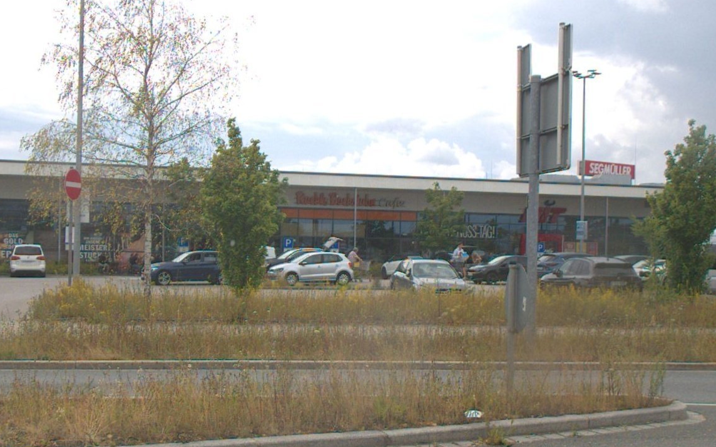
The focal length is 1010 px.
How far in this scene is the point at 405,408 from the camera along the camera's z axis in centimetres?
808

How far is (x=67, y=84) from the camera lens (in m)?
20.8

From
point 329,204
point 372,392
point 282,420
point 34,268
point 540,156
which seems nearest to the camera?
point 282,420

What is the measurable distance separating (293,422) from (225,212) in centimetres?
1937

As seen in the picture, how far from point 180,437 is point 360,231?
235ft

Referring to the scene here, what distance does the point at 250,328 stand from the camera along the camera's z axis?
15.6m

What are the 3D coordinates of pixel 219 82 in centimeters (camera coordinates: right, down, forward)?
(-301, -292, 2183)

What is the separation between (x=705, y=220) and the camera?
2909cm

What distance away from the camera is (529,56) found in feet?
55.4

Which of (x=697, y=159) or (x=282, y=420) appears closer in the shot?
(x=282, y=420)

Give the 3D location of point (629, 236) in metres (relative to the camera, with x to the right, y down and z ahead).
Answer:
(5.65, 0.27, 21.67)

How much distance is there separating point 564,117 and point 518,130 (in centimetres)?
157

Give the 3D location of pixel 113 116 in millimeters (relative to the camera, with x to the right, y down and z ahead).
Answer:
(-5483, -2293, 22433)

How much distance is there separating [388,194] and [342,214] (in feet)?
12.7

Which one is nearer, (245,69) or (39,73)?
(39,73)

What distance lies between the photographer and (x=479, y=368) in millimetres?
8619

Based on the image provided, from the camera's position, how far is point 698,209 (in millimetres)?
29376

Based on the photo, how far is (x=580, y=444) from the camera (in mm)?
8012

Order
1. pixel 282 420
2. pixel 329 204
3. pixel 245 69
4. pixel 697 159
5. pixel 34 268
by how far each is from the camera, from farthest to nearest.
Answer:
pixel 329 204
pixel 34 268
pixel 697 159
pixel 245 69
pixel 282 420

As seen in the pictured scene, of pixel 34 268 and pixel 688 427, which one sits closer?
pixel 688 427

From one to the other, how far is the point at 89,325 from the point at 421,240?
52.1 meters

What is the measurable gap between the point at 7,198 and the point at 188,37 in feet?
150

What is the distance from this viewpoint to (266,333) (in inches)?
608
